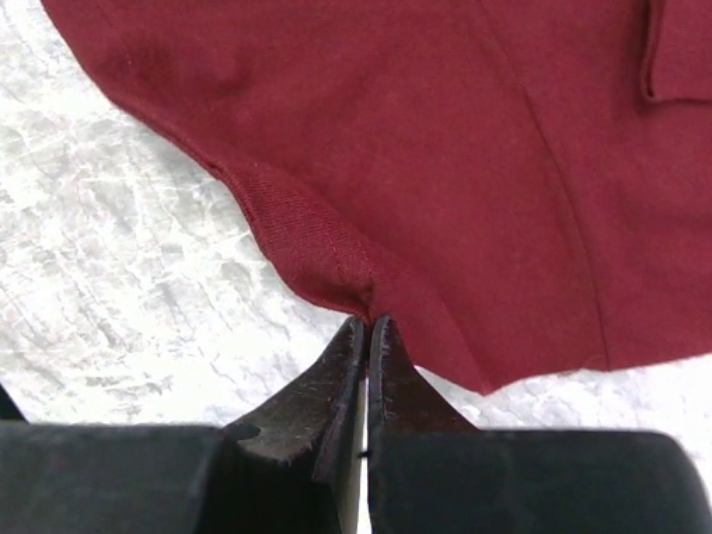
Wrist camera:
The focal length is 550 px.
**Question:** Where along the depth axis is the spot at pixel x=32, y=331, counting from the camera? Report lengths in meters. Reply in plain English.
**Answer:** Looking through the camera, the spot at pixel x=32, y=331 is about 0.212 meters away.

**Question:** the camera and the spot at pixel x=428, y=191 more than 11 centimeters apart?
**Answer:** Yep

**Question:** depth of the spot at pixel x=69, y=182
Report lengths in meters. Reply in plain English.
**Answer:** The camera sees the spot at pixel x=69, y=182 at a depth of 0.196 meters.

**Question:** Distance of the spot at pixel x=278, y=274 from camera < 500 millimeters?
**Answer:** Yep

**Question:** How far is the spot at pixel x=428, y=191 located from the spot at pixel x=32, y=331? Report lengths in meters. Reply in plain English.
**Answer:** From the spot at pixel x=428, y=191 to the spot at pixel x=32, y=331 it is 0.156 meters.

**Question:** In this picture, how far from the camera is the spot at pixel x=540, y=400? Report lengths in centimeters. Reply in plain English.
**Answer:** The spot at pixel x=540, y=400 sits 23.2 centimeters from the camera.

